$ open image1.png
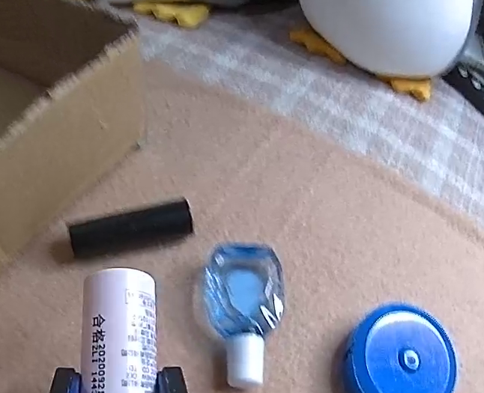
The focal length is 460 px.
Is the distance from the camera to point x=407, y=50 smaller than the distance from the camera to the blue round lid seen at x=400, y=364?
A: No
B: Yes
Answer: A
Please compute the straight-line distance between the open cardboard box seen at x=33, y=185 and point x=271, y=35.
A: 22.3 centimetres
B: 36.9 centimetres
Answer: A
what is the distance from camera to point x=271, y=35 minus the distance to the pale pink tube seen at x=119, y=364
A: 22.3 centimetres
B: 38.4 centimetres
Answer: A
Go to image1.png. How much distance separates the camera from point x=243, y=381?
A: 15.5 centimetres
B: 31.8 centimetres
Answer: A
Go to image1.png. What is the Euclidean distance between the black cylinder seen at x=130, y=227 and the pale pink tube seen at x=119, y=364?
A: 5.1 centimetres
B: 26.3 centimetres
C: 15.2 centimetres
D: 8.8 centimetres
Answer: D
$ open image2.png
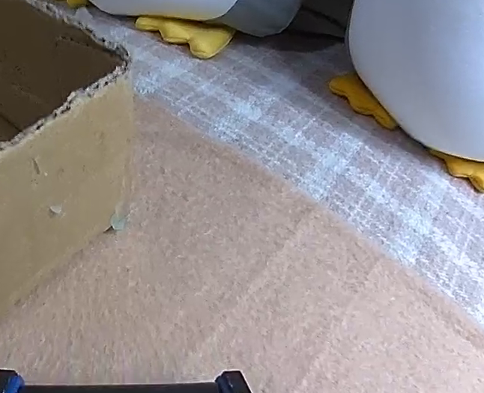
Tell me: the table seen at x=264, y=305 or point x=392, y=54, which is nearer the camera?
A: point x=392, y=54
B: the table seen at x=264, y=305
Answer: B
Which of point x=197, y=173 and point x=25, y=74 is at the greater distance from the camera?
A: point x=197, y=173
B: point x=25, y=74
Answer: A
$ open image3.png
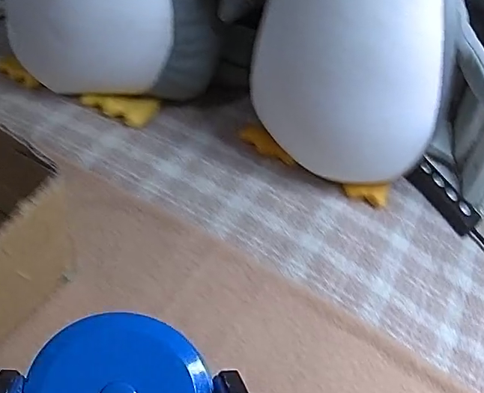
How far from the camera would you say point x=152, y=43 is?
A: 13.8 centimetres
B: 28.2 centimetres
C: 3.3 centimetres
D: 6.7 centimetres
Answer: B
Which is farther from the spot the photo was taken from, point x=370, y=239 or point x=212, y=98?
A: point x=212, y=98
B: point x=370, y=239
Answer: A
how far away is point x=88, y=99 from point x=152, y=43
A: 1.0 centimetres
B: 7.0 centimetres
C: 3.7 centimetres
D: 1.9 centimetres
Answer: B
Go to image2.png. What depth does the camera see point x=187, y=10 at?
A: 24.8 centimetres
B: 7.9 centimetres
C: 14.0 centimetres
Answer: A
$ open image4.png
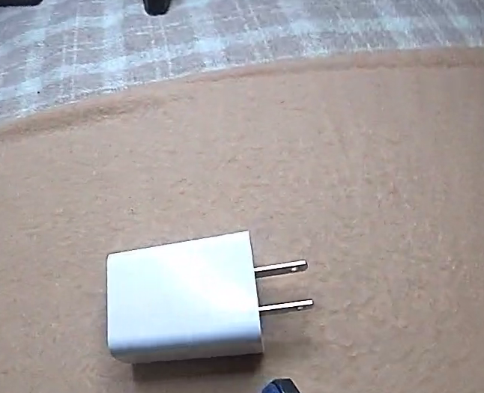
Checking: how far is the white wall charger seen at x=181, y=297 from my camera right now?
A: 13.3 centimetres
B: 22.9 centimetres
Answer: A
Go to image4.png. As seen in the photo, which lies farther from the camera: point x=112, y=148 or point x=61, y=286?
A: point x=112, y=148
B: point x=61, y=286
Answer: A
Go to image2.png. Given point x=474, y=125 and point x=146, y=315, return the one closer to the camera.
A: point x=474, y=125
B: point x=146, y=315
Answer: B
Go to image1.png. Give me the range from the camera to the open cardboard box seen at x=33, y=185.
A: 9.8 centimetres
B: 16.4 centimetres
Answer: B
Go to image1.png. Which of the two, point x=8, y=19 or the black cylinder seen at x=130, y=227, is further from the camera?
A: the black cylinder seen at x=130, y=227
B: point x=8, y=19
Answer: B
